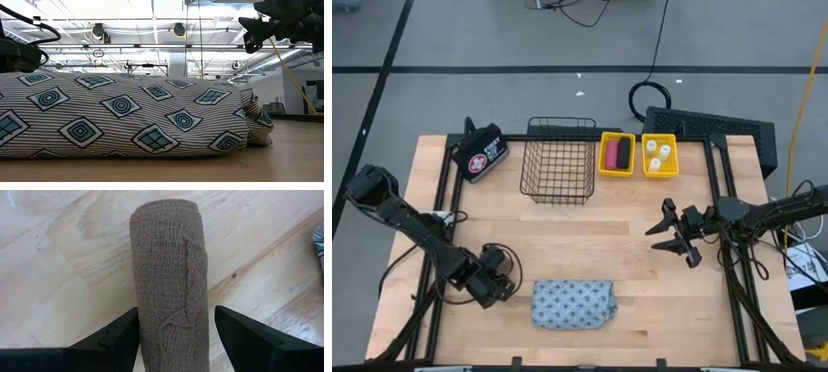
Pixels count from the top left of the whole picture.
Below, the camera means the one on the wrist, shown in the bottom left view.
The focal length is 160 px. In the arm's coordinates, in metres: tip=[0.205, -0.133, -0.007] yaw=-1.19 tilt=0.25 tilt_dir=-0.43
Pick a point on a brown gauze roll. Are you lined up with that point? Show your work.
Brown gauze roll: at (169, 276)
Spot straight below the gripper: (178, 310)
Error right in the image ≈ -0.011 m
Error up in the image ≈ 0.026 m
Image right, in the arm's axes = (cos(yaw), sin(yaw)) = (cos(-1.19), sin(-1.19)) = (0.372, -0.928)
Image up, in the arm's axes = (-sin(yaw), cos(yaw)) = (0.928, 0.372)
Move = error right × image right + error up × image up = -0.011 × (0.372, -0.928) + 0.026 × (0.928, 0.372) = (0.020, 0.020) m
New position = tip + move = (0.205, -0.133) + (0.020, 0.020) = (0.225, -0.113) m
Length of the move = √(0.020² + 0.020²) = 0.028 m
Lined up (within 0.02 m)? 0.028 ≥ 0.02, so no
